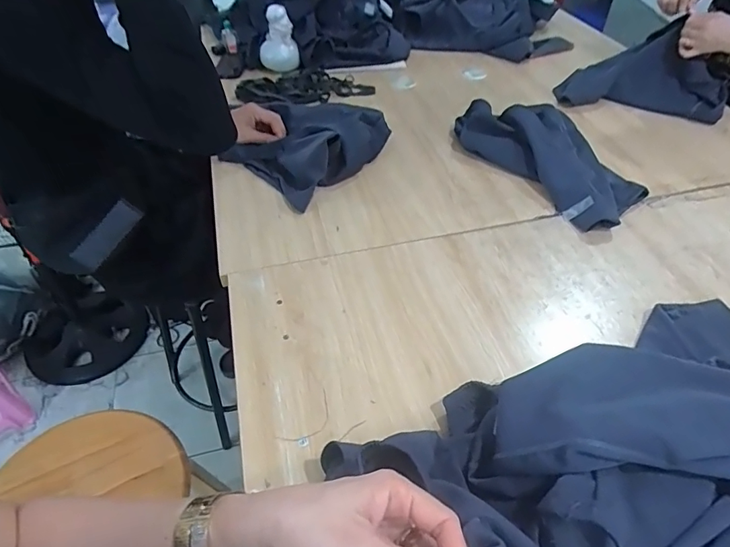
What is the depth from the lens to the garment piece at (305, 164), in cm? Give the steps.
Opposite edges: (380, 111), (289, 205)
Real size across the line of sight ≈ 26.8 cm
Size in the image = √((380 − 289)² + (205 − 111)²) = 131 px
Focal length ≈ 480 px
Depth = focal length × real size ÷ size in the image = 480 × 26.8 ÷ 131 = 98.2 cm
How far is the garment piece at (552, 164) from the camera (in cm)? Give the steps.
Opposite edges: (472, 102), (627, 210)
Real size across the line of sight ≈ 37.3 cm
Size in the image = √((627 − 472)² + (210 − 102)²) = 189 px
Depth = focal length × real size ÷ size in the image = 480 × 37.3 ÷ 189 = 94.7 cm
